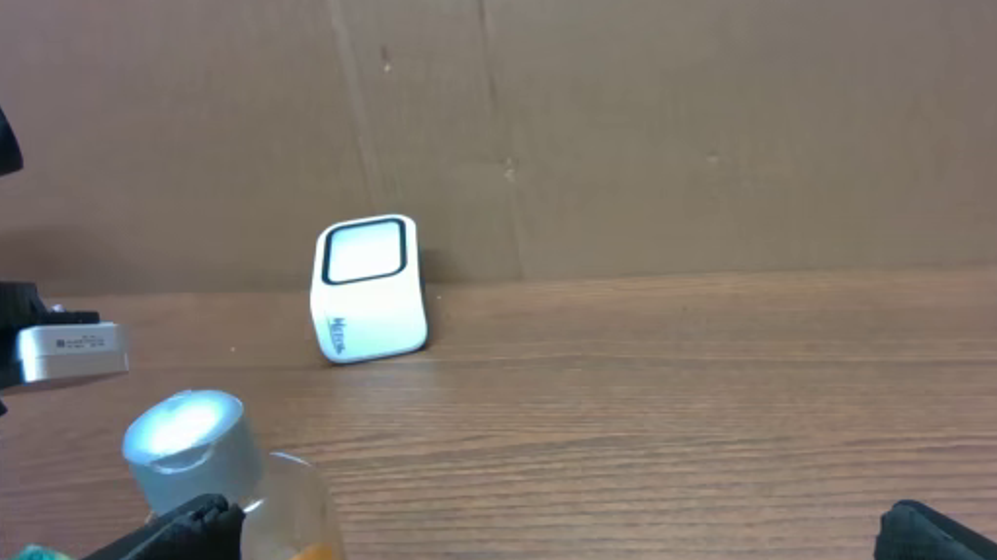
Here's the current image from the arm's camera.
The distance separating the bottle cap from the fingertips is 0.141 meters.
